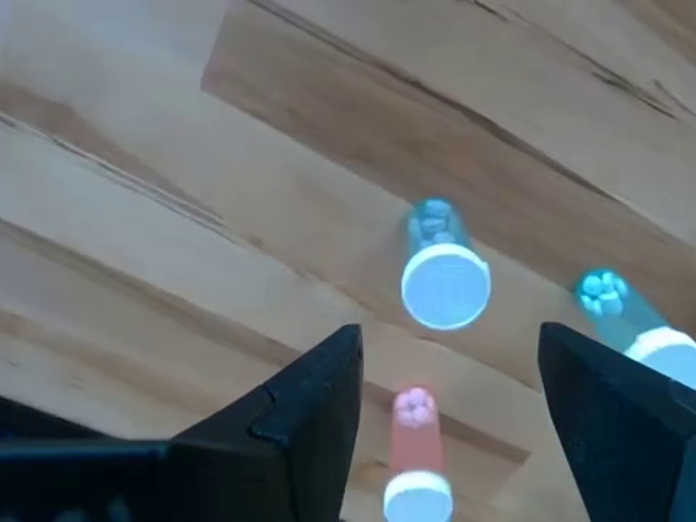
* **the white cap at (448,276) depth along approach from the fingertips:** 3.4 centimetres
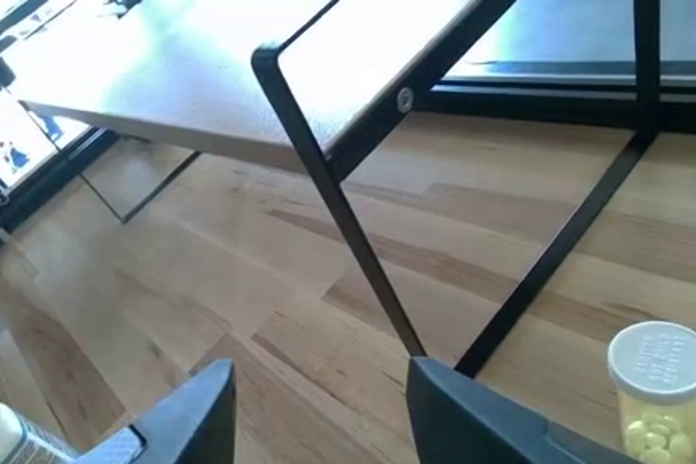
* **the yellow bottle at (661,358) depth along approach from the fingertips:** 4.7 centimetres
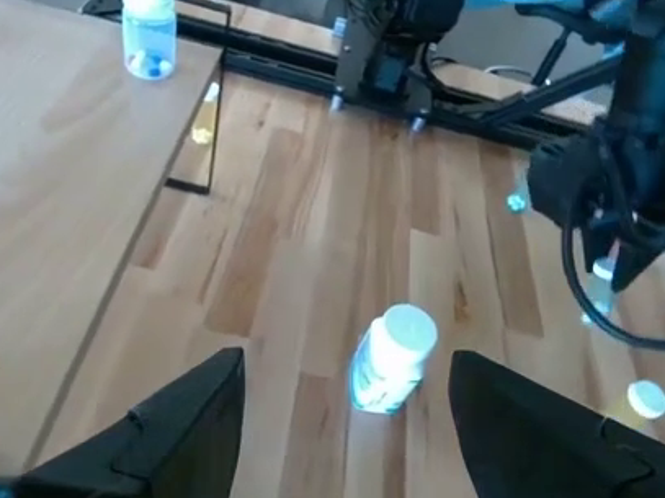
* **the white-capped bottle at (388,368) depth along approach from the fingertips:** 22.1 centimetres
